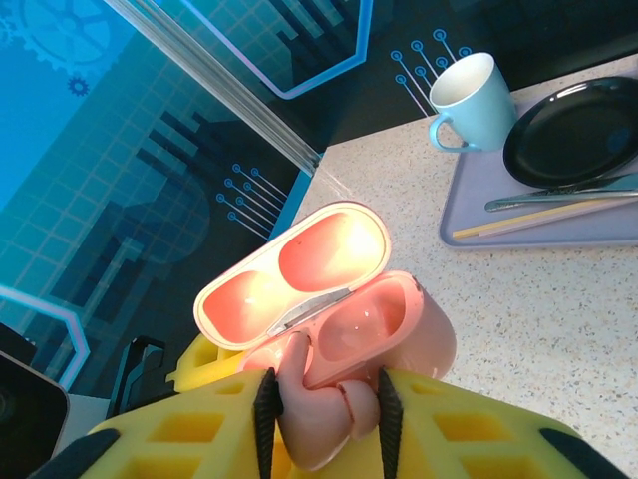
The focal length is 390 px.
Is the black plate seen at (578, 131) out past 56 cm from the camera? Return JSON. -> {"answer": false}
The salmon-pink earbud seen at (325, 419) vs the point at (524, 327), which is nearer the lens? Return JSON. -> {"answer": "salmon-pink earbud seen at (325, 419)"}
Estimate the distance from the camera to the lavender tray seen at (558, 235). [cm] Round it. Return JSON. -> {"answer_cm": 40}
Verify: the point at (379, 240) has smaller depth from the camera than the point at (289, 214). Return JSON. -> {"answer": true}
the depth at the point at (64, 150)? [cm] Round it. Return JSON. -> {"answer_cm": 61}
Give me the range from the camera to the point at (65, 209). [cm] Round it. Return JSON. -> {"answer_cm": 61}
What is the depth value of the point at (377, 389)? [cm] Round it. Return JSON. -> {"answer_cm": 9}
